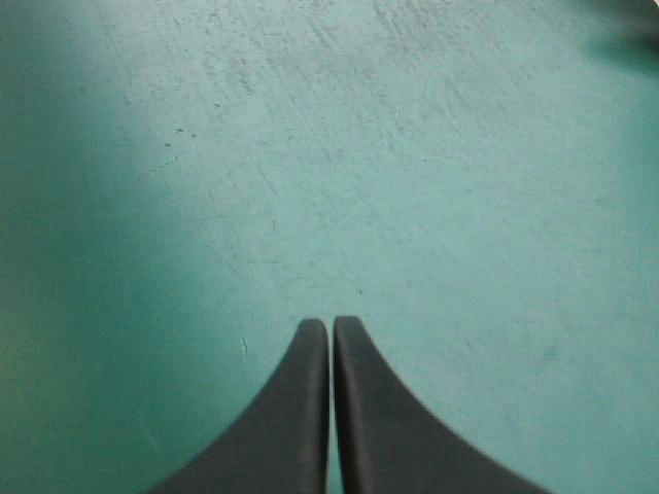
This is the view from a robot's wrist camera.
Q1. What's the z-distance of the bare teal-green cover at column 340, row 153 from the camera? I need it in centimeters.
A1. 31.0 cm

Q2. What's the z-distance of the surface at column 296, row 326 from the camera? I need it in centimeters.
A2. 25.1 cm

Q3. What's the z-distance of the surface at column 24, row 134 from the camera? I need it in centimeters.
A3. 31.9 cm

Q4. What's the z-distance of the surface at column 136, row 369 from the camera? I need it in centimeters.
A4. 24.1 cm

